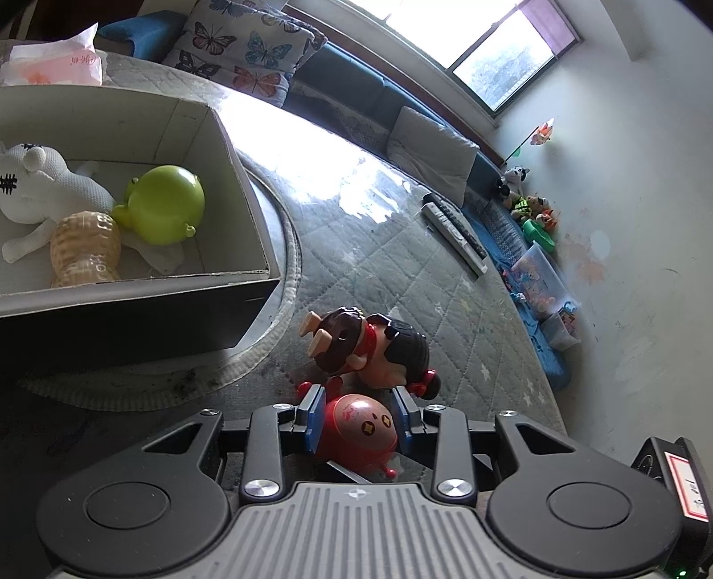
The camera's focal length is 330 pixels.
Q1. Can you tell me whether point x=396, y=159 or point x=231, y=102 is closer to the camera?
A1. point x=231, y=102

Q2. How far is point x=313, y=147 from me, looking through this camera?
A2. 44.0cm

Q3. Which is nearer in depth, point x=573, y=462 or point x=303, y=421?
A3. point x=573, y=462

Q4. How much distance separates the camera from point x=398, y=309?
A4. 33.0cm

